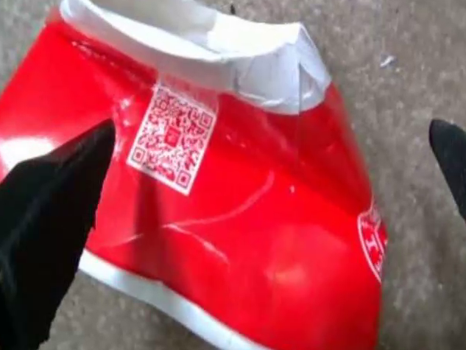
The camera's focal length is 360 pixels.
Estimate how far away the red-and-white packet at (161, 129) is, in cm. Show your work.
Physical span ≈ 14.9 cm
Opposite edges: (27, 53), (383, 256)
Span in the image = √((383 − 27)² + (256 − 53)²) = 410 px
Distance = focal length × physical span / span in the image = 360 × 14.9 / 410 = 13.1 cm
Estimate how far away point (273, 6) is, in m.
0.18
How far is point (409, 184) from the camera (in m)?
0.15
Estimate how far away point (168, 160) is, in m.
0.13
